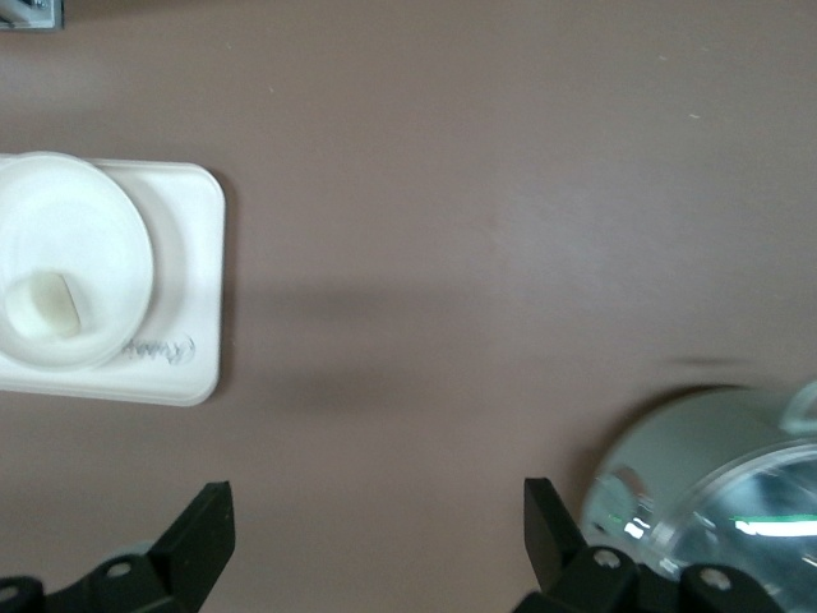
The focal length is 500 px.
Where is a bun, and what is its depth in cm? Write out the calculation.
Location: (49, 305)
Edges: (29, 278), (50, 338)
Apparent size = sqrt((50 - 29)**2 + (338 - 278)**2) = 64 px
Real size ~ 5.6 cm
Depth = focal length * real size / apparent size = 500 * 5.6 / 64 = 43.8 cm
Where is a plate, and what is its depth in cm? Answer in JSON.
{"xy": [77, 217], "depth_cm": 46.4}
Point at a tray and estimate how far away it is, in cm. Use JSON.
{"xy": [187, 294], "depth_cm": 46.0}
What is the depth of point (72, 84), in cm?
46.1
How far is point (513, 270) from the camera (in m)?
0.43
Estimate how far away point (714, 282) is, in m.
0.42
